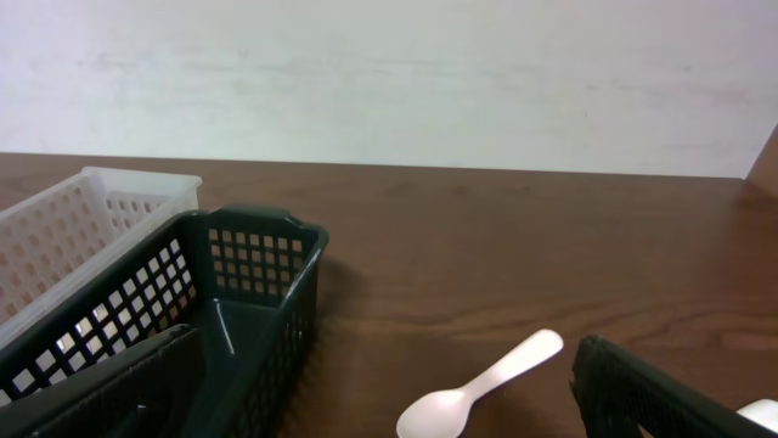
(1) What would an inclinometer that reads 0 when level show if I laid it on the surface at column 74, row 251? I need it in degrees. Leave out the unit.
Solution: 90
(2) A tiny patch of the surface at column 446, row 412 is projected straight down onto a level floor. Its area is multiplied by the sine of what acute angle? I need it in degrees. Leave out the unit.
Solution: 84
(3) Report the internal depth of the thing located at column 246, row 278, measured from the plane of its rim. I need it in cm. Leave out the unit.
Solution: 9
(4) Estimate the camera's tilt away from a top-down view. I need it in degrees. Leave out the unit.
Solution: 59
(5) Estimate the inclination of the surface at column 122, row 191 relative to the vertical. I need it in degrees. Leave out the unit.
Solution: 6
